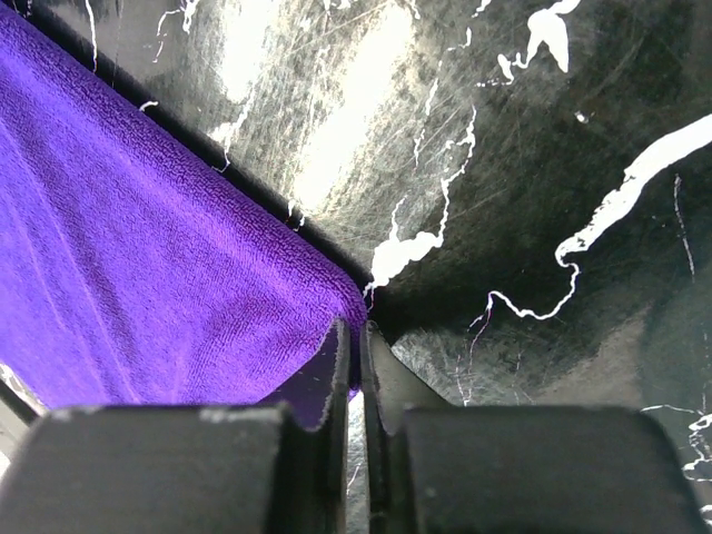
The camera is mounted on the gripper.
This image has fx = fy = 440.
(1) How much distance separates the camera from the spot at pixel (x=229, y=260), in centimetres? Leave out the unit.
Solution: 16
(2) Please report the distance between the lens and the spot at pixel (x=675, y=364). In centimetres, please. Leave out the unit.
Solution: 11
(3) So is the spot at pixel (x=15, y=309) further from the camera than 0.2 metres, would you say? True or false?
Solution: True
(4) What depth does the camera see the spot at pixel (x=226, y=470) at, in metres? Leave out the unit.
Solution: 0.03
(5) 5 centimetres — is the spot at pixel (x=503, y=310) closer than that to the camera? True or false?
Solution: False
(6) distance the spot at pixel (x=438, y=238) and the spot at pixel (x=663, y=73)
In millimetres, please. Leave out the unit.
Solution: 64
